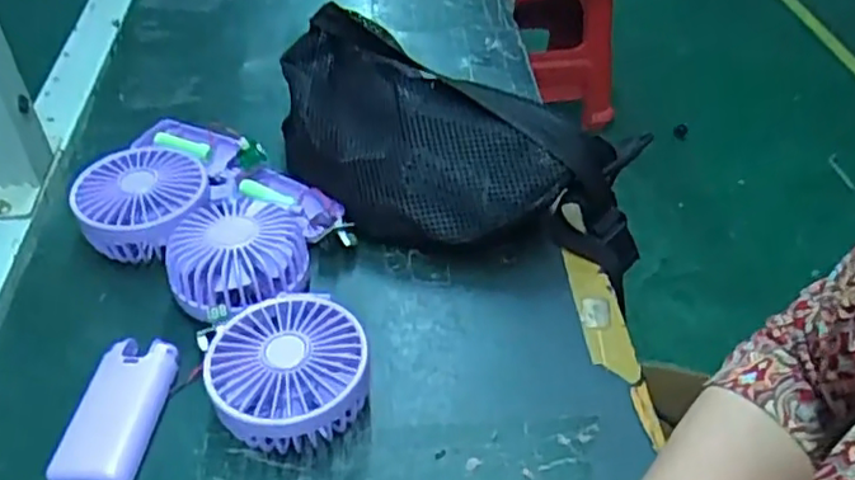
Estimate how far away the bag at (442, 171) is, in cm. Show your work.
Opposite edges: (289, 93), (633, 239)
True size ≈ 27.1 cm
Size in pixels = √((633 − 289)² + (239 − 93)²) = 374 px
Focal length ≈ 740 px
Distance from the camera = focal length × true size ÷ size in pixels = 740 × 27.1 ÷ 374 = 53.6 cm
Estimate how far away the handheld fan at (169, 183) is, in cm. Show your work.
Opposite edges: (232, 134), (109, 259)
True size ≈ 12.6 cm
Size in pixels = √((232 − 109)² + (259 − 134)²) = 175 px
Distance from the camera = focal length × true size ÷ size in pixels = 740 × 12.6 ÷ 175 = 53.3 cm
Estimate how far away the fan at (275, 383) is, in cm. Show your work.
Opposite edges: (203, 373), (369, 373)
True size ≈ 9.3 cm
Size in pixels = 369 − 203 = 166 px
Distance from the camera = focal length × true size ÷ size in pixels = 740 × 9.3 ÷ 166 = 41.5 cm
